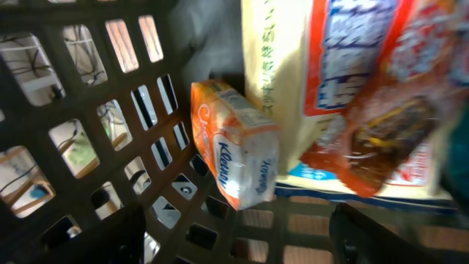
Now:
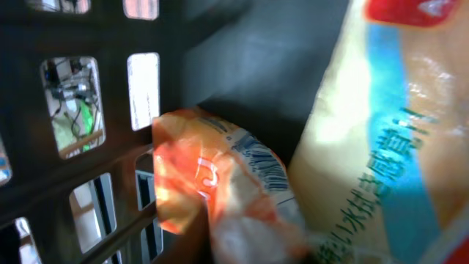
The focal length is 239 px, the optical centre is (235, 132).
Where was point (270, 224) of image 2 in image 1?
moved
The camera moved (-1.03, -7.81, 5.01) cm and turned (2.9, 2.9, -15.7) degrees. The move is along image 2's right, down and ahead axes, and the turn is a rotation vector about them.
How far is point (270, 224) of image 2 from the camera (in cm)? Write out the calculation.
In image 1: it moved, so can't triangulate
Depth by eye ≈ 6.2 cm
